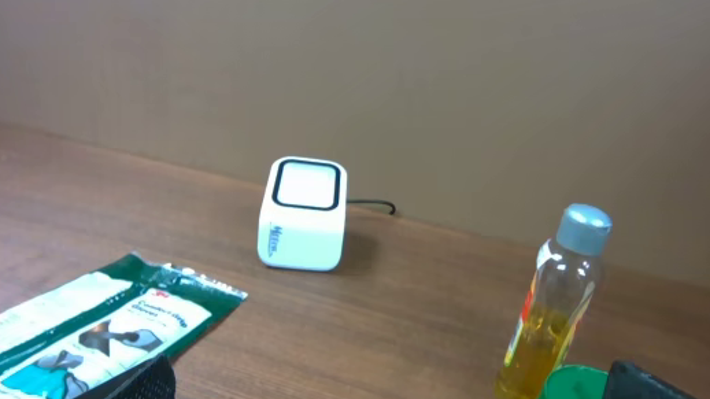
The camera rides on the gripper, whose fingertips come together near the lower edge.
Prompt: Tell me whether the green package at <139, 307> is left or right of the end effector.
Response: left

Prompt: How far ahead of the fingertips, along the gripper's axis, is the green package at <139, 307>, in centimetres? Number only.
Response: 23.2

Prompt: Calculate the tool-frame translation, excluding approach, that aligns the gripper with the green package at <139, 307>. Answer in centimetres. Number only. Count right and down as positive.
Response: -21.1, 15.1

